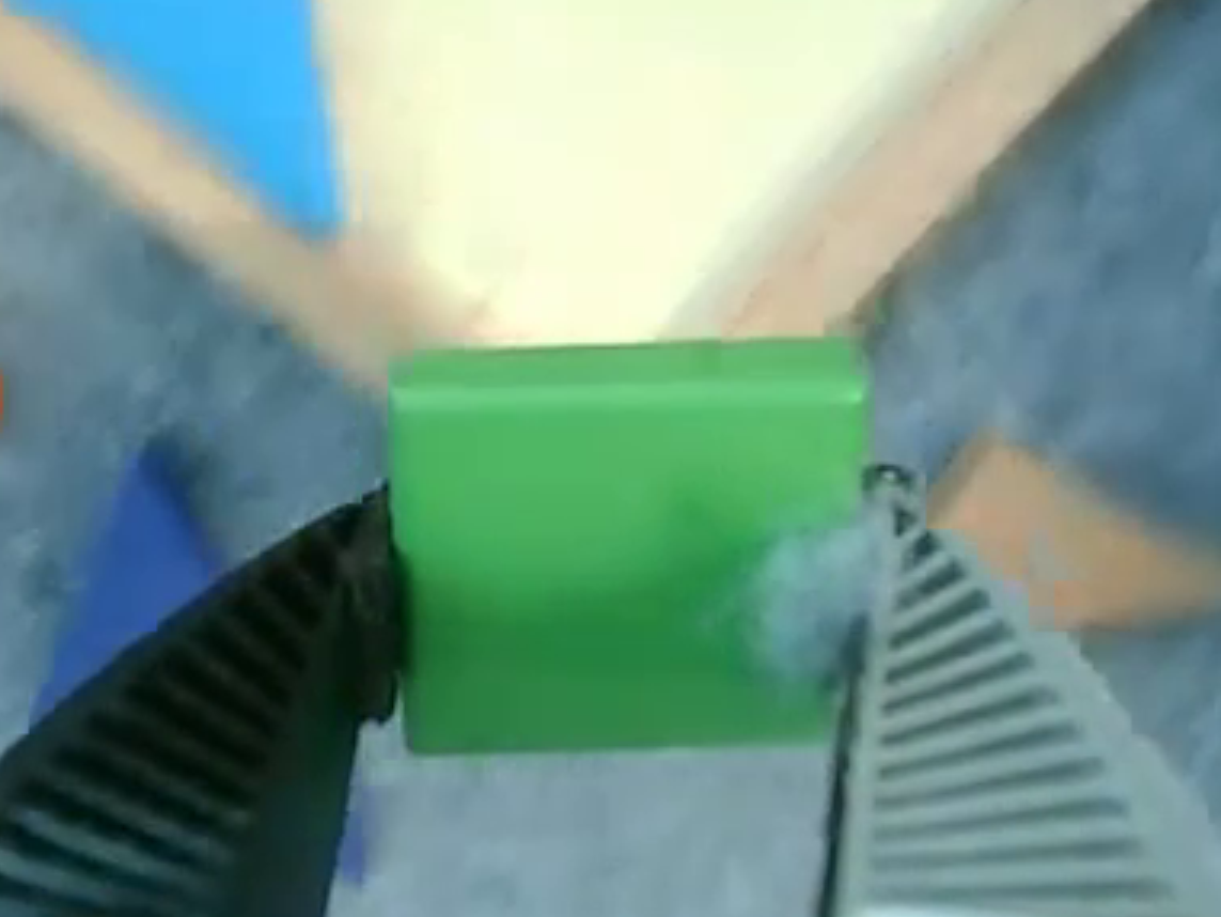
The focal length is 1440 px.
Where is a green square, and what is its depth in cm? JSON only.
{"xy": [597, 498], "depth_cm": 11.8}
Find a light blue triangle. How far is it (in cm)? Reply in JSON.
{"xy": [197, 17], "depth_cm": 15.3}
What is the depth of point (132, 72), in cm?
15.5
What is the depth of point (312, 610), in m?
0.112
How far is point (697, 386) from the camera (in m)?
0.116
